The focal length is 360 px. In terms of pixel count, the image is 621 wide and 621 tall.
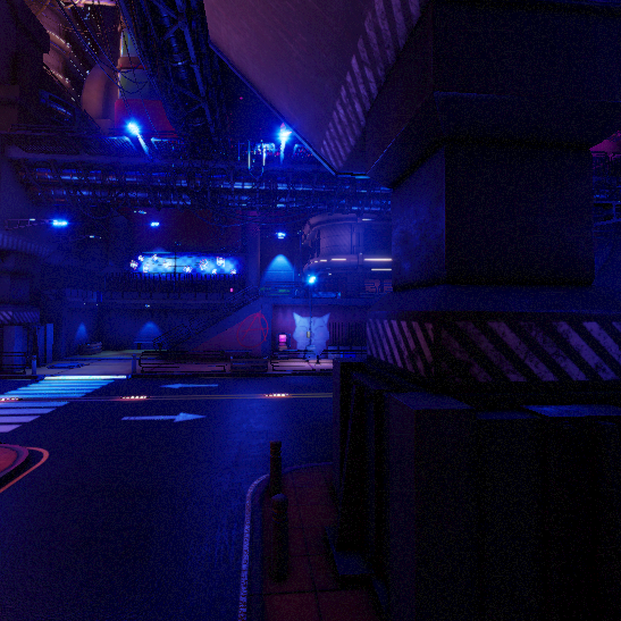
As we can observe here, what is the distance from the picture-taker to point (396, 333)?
548 centimetres

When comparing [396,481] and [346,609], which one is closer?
[396,481]

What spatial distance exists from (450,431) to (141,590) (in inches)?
187

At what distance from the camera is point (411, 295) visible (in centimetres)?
553

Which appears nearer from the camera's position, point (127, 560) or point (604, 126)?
point (604, 126)

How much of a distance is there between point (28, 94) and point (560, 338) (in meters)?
33.4

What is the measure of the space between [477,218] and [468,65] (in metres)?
1.84

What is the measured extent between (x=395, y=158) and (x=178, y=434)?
9923mm

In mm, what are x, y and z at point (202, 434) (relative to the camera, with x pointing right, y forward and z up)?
(-3384, 11287, -3831)

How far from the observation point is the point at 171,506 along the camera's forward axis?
23.4 ft

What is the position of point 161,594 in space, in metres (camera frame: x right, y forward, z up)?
(-2.03, 4.96, -3.84)

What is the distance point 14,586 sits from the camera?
498 centimetres

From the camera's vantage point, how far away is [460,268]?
16.1ft

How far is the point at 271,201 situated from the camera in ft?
76.0

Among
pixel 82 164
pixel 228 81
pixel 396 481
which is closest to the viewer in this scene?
pixel 396 481

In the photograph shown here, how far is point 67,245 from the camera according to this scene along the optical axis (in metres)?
26.5

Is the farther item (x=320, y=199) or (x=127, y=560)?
(x=320, y=199)

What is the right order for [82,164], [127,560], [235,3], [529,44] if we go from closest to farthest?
[529,44]
[127,560]
[235,3]
[82,164]

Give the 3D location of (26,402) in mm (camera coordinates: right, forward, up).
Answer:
(-11827, 14635, -3803)

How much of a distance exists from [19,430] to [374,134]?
1338 centimetres

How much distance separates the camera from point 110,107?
157 ft

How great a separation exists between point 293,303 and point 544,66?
23833 millimetres

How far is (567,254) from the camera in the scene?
16.8 ft
